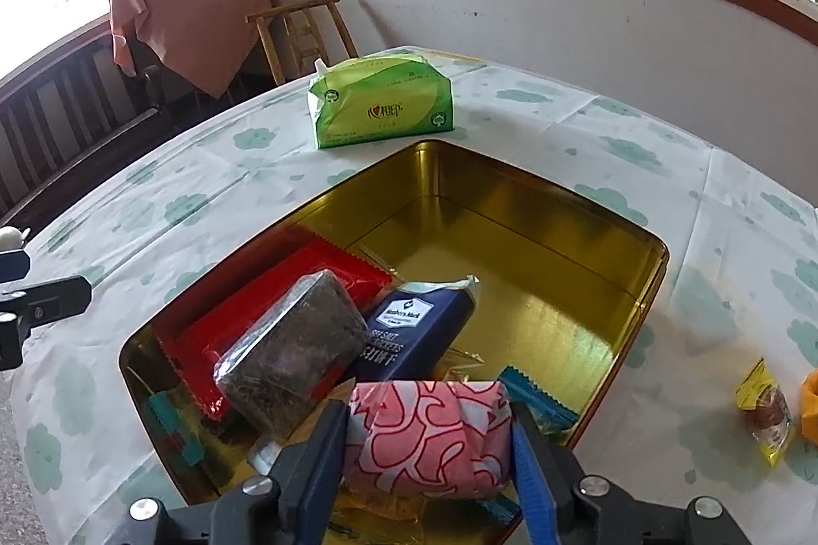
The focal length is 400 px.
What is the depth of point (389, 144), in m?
0.350
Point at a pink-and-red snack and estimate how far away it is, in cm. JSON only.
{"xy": [416, 438], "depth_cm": 9.7}
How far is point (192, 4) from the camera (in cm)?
131.6
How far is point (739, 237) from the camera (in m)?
0.263
